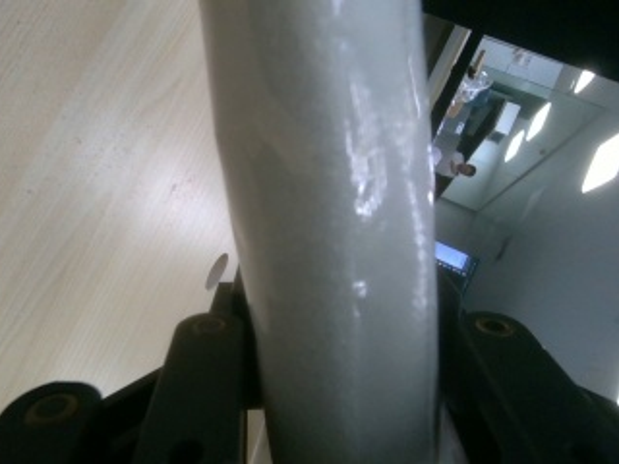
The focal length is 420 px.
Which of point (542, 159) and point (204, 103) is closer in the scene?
point (204, 103)

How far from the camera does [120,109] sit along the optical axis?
235 mm

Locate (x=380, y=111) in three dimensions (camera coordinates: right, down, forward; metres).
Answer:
(0.010, -0.018, 0.062)

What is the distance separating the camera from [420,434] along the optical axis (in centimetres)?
7.0

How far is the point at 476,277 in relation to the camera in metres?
3.394

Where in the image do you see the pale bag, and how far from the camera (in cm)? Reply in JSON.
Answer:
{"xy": [333, 232], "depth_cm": 6.3}

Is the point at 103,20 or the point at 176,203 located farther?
the point at 176,203

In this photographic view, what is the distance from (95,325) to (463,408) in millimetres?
308

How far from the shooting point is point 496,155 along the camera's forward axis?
3.234m

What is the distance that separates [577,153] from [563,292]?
1018 mm

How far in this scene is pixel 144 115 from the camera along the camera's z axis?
0.842 ft

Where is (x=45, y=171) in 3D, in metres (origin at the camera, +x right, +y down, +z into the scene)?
(-0.132, -0.030, 0.202)

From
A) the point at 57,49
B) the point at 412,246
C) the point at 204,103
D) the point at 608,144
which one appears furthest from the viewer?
the point at 608,144

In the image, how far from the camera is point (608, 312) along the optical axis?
2.974m

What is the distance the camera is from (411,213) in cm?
6.6

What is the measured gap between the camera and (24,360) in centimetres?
24.8

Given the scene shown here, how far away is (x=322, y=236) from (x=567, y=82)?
3662 millimetres

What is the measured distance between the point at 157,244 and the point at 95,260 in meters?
0.074
